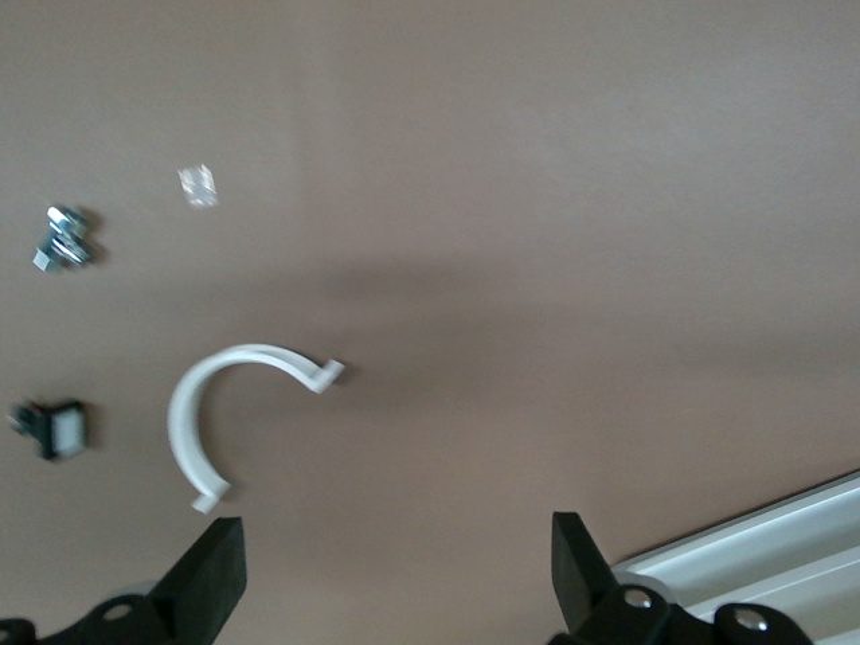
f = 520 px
Counting only the direction the gripper points, the white curved strip near column 315, row 376 is ahead of the jaw tips by 29 cm.
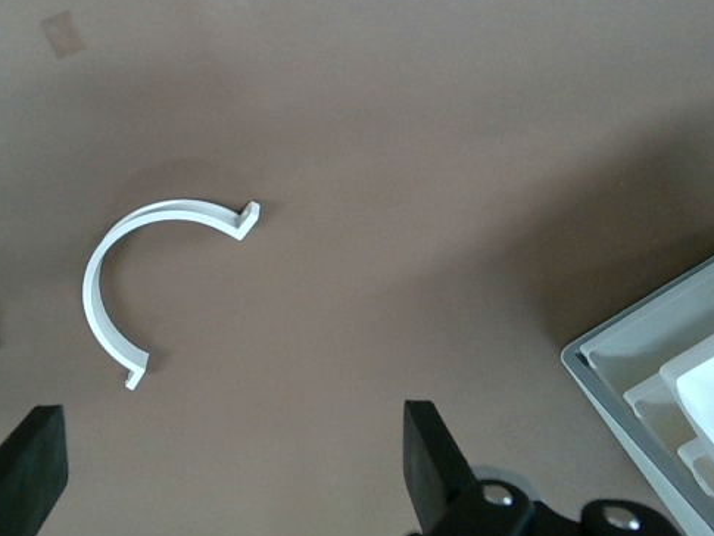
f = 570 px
Counting only the direction the gripper points, the white curved clip is ahead of the jaw tips by 29 cm.
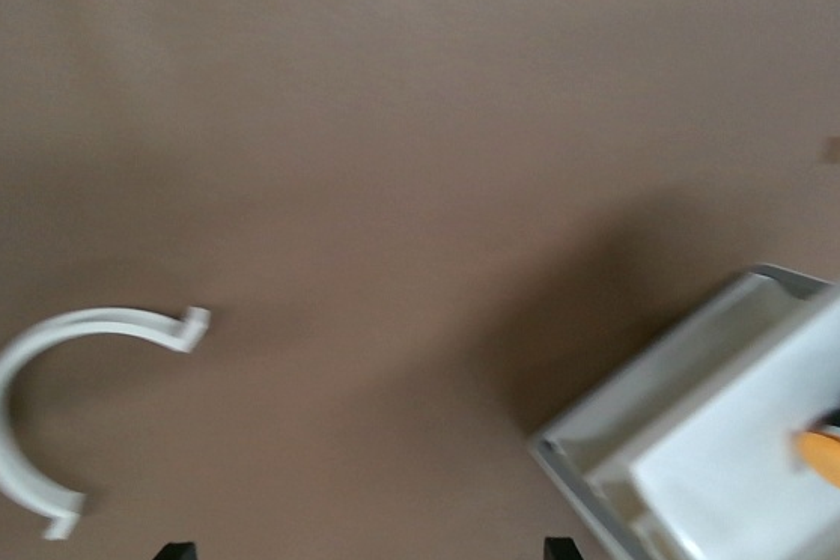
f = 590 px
Counting only the direction the gripper points, the white curved clip is ahead of the jaw tips by 22 cm.
